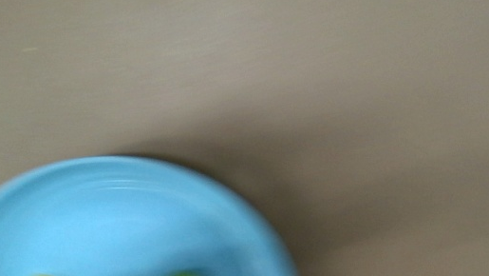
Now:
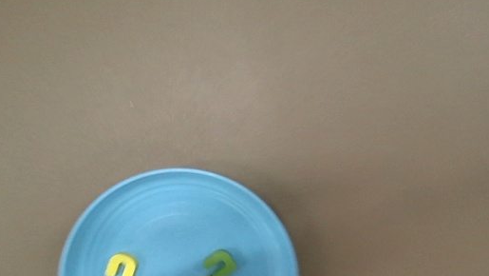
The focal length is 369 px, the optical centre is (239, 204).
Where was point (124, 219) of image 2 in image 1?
[34, 228]
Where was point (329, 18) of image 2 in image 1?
out of view
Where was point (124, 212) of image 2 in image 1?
[32, 219]
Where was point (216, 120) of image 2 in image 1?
[164, 66]
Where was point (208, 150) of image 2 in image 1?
[156, 116]
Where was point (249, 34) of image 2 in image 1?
out of view
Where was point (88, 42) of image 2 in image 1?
out of view
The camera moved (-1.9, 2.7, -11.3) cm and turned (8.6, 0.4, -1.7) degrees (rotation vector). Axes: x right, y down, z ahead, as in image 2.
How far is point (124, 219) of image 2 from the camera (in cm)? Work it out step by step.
Same point in image 1: (34, 228)
Lens distortion: small
With the camera's turn undone = (34, 228) rotated by (-8.6, -0.4, 1.7) degrees = (25, 278)
Disparity in x = 25 - 124 = -99 px
Pixels from centre = 25 - 239 = -214 px
Depth = (focal length * move right - pixels from centre * move ahead) / disparity = (369 * (-1.9) - (-214) * (-11.3)) / (-99) = (-701.1 - 2418.2) / (-99) = -3119.3 / (-99) = 31.5 cm
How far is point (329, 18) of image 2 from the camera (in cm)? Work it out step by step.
Same point in image 1: out of view, so can't triangulate
Depth by eye ~ 31.2 cm
